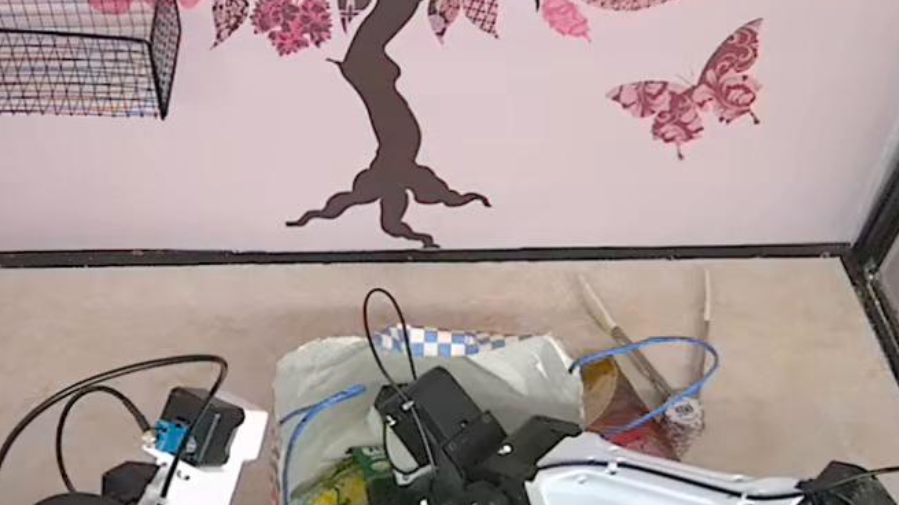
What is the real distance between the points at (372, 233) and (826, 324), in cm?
55.4
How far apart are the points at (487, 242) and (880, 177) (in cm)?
47.6
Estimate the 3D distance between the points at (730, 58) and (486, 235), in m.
0.35
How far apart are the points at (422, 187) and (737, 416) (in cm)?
45.0
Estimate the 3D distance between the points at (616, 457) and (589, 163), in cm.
63.8
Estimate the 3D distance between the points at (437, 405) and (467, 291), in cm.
48.0
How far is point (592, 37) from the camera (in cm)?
106.5
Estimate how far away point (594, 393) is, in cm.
104.3
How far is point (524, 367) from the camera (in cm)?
87.0
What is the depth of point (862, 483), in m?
0.53
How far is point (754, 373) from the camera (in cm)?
111.7
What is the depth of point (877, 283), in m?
1.26
